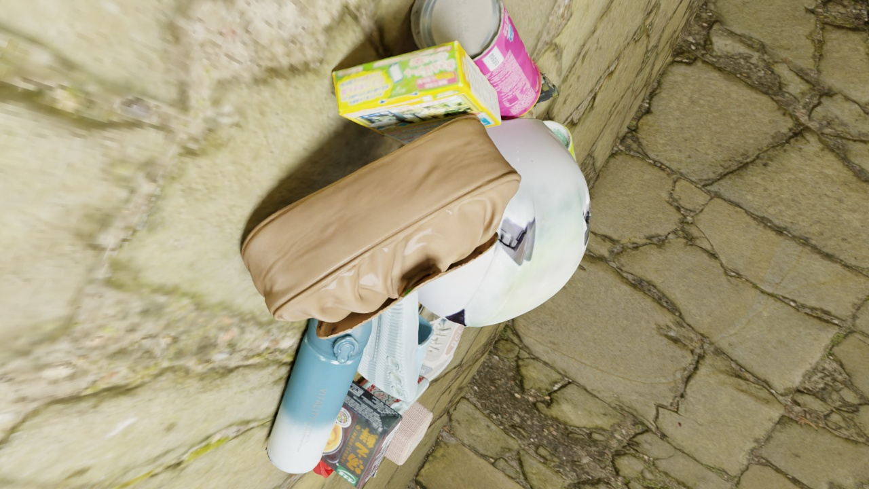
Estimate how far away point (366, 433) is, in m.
0.861
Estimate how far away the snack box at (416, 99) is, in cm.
46.0
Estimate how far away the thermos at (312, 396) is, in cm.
65.3
